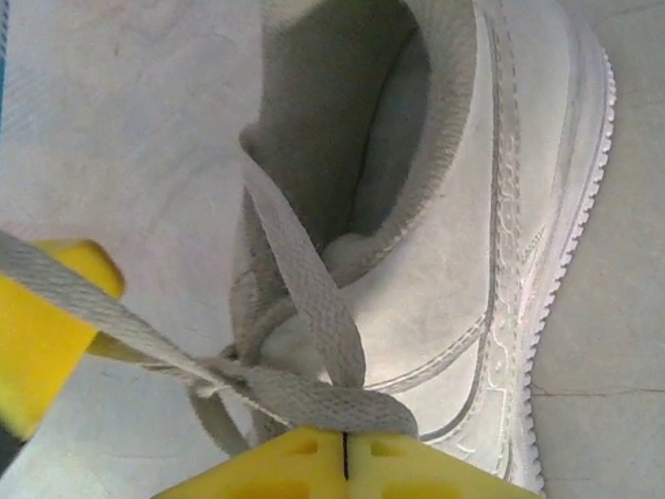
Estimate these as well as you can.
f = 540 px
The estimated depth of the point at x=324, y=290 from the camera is 10 cm.
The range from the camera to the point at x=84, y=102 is 41 cm.
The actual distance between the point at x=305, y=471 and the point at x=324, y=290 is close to 4 cm.
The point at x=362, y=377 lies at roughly 10 cm from the camera.
